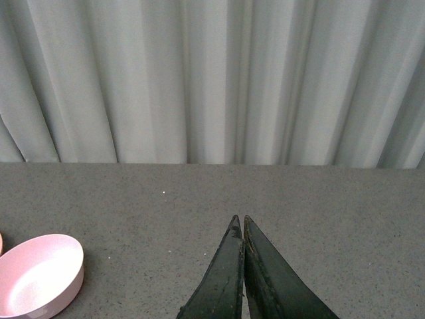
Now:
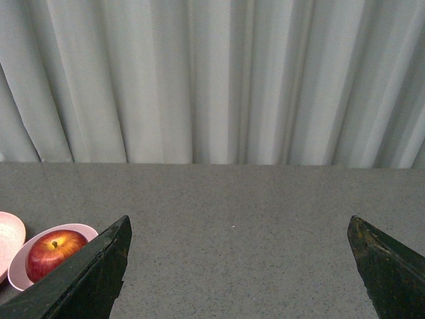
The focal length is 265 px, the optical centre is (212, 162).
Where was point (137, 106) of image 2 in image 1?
[127, 102]
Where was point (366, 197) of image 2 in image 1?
[371, 200]
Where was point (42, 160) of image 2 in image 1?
[25, 160]
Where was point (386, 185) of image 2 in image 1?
[391, 187]
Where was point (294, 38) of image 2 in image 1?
[296, 29]
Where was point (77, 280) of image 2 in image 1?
on the gripper
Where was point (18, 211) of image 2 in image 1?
out of view
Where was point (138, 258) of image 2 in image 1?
[127, 271]
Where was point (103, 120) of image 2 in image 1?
[90, 118]
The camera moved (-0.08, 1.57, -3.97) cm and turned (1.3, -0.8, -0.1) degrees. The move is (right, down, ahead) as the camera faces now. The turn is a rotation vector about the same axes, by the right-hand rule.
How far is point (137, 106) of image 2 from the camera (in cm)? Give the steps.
Same point in image 1: (127, 102)
Lens distortion: small
Corrected for the turn = (127, 102) rotated by (-1.3, 0.8, 0.1) degrees = (132, 108)
Disparity in x = 132 - 137 = -5 px, too small to triangulate
Estimated depth ≈ 63.2 cm
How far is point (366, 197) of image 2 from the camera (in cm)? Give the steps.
Same point in image 1: (371, 200)
Lens distortion: small
Corrected for the turn = (371, 200) rotated by (-1.3, 0.8, 0.1) degrees = (377, 207)
Disparity in x = 377 - 366 = 11 px
Pixels from centre = 377 - 212 = 165 px
Depth = (focal length × move right - pixels from centre × move ahead) / disparity = (265 × (-0.08) - 165 × (-3.97)) / 11 = (-21.2 - (-655.05)) / 11 = 633.85 / 11 = 57.6 cm
